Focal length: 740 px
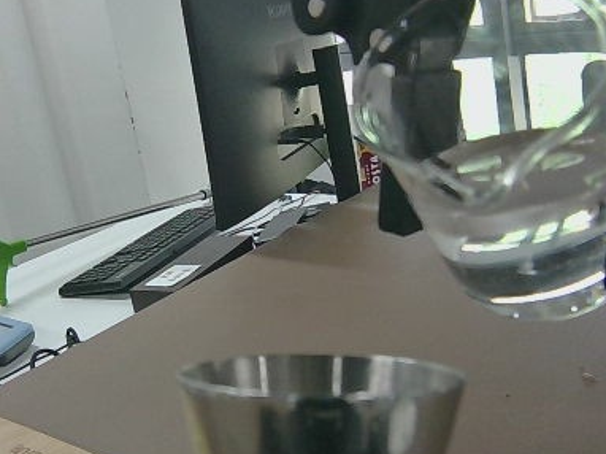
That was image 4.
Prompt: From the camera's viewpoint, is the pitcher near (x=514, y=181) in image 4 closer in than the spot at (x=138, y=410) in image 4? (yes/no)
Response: yes

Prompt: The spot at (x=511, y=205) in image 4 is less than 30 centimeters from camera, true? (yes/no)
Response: yes

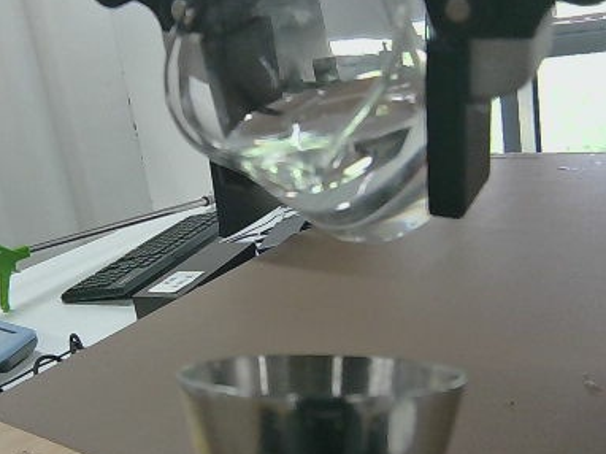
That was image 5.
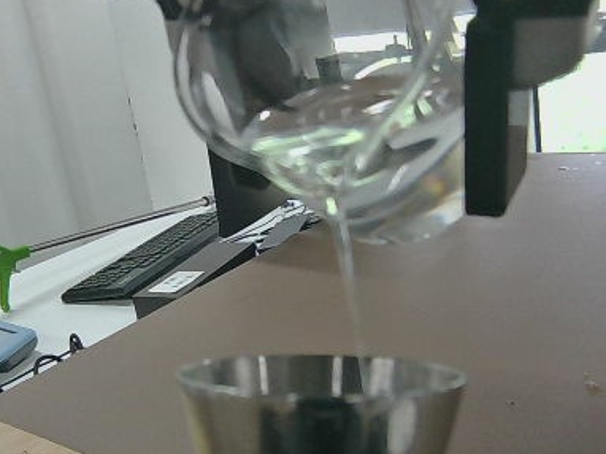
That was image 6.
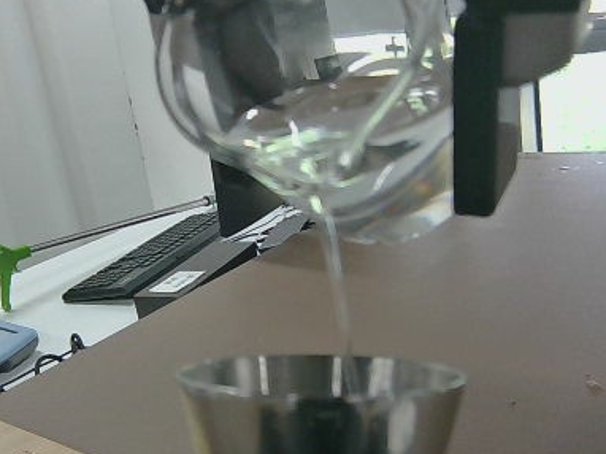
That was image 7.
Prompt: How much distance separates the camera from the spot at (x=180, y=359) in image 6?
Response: Around 71.9 centimeters.

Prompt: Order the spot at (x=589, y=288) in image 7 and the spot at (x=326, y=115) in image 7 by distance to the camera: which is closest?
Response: the spot at (x=326, y=115) in image 7

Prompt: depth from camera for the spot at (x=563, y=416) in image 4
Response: Somewhere near 52.4 centimeters.

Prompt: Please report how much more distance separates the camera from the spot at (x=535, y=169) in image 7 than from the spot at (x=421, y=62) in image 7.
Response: Around 108.7 centimeters, I think.

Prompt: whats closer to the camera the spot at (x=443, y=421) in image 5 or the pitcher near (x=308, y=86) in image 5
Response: Should be the spot at (x=443, y=421) in image 5.

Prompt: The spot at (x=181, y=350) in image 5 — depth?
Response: 74.0 centimeters, roughly.

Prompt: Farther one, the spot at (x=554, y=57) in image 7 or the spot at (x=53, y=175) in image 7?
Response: The more distant is the spot at (x=53, y=175) in image 7.

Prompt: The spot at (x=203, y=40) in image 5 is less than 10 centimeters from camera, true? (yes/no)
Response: no

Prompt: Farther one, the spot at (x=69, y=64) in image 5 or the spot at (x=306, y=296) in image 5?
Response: The spot at (x=69, y=64) in image 5 is deeper.

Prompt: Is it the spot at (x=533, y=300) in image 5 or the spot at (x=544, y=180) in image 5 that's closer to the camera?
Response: The spot at (x=533, y=300) in image 5, by the look of it.

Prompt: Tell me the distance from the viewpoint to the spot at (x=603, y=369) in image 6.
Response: The depth is 58.7 centimeters.

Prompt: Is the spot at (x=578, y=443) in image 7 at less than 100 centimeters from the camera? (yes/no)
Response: yes

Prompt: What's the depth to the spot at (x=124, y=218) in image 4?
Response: It's 152.3 centimeters away.

